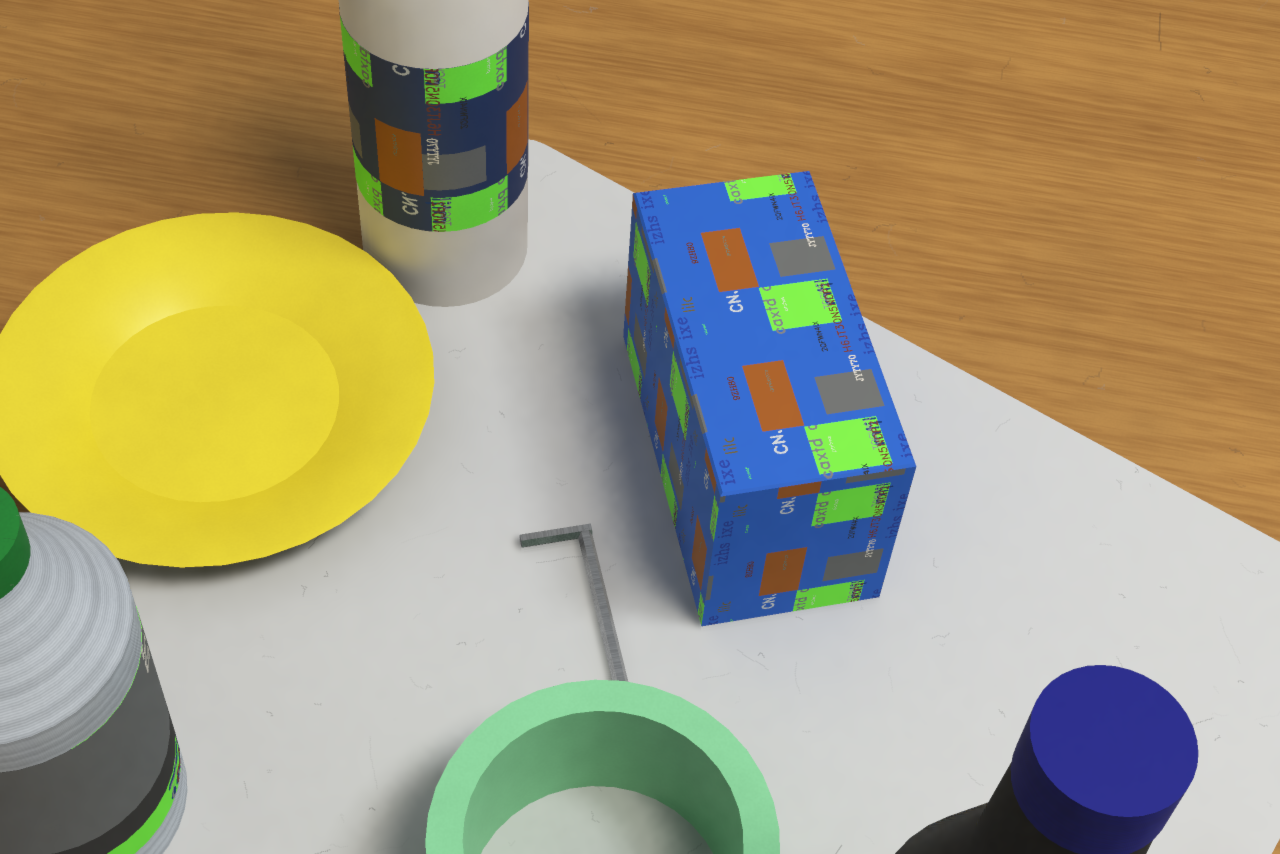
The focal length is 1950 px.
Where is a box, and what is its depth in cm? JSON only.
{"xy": [762, 398], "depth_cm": 58.4}
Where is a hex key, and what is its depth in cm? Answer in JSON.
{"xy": [594, 584], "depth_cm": 62.6}
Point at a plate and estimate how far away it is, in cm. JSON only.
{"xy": [211, 388], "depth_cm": 66.5}
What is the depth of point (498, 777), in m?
0.552
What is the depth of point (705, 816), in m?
0.570
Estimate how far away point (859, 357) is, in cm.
59.5
